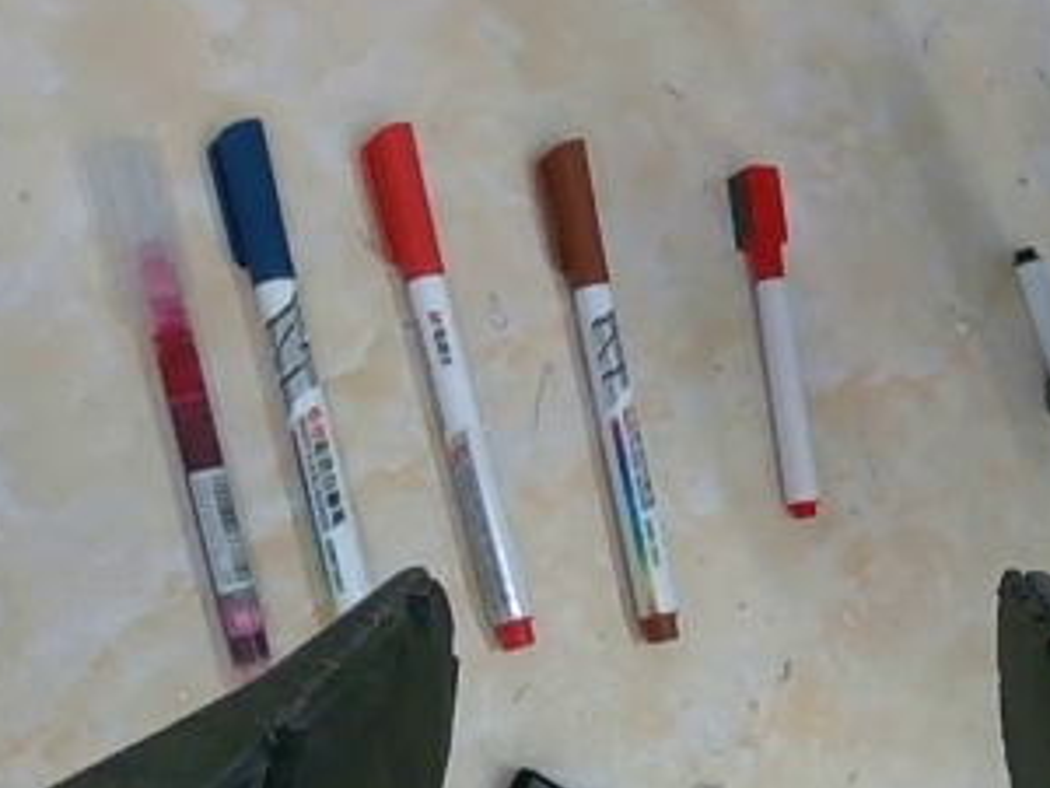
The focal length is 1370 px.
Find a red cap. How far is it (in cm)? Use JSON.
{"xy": [397, 169], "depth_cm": 35.7}
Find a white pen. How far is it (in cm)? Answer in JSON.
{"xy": [239, 166], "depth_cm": 33.9}
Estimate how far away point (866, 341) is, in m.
0.428
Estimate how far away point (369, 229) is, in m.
0.361
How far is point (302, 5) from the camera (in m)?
0.362
